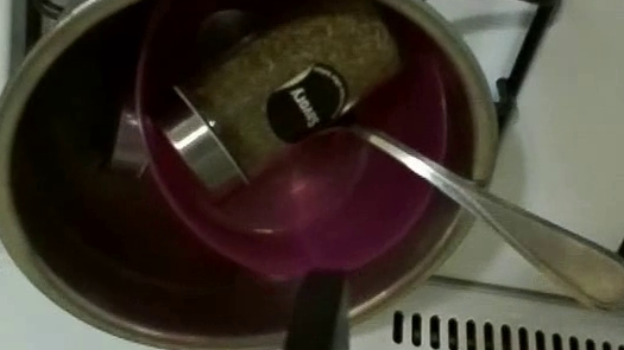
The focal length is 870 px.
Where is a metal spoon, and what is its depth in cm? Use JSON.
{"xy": [578, 265], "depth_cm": 32.4}
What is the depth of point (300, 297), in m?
0.145
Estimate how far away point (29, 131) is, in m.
0.289
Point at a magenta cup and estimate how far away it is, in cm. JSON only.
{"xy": [329, 205], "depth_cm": 35.9}
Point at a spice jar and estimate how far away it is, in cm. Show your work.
Position in the image: (282, 83)
Edge pixels: (178, 151), (382, 19)
Apparent size = sqrt((382 - 178)^2 + (151 - 19)^2) = 243 px
Real size ≈ 8.5 cm
Depth = focal length * real size / apparent size = 870 * 8.5 / 243 = 30.4 cm
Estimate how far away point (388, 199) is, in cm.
34.5
